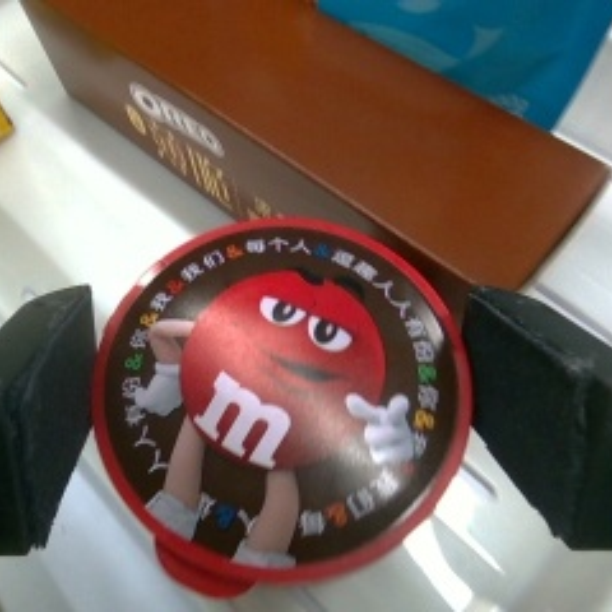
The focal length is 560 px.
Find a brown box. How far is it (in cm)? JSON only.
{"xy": [304, 126], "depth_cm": 14.3}
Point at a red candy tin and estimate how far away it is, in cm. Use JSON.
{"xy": [281, 396], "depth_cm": 8.4}
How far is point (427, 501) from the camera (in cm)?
7.7
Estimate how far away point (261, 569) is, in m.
0.075
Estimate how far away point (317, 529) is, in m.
0.077
